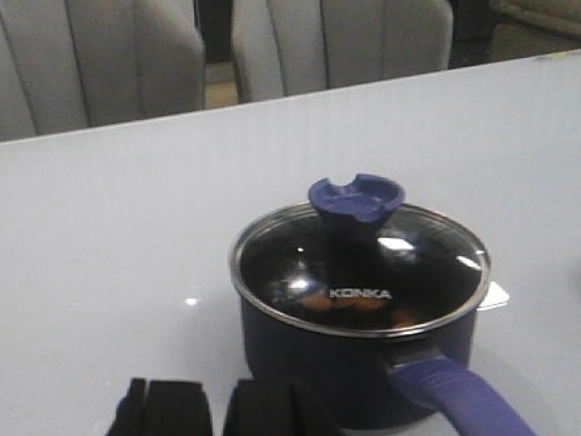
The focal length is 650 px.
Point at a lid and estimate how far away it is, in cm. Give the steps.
Pixel: (329, 267)
Edges: (231, 255), (487, 255)
Span in the image = 487 − 231 = 256 px
Physical span ≈ 16.7 cm
Depth = focal length × physical span ÷ span in the image = 650 × 16.7 ÷ 256 = 42.4 cm
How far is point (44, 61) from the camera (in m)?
1.281
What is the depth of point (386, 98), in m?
0.946
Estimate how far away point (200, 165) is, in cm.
79.5
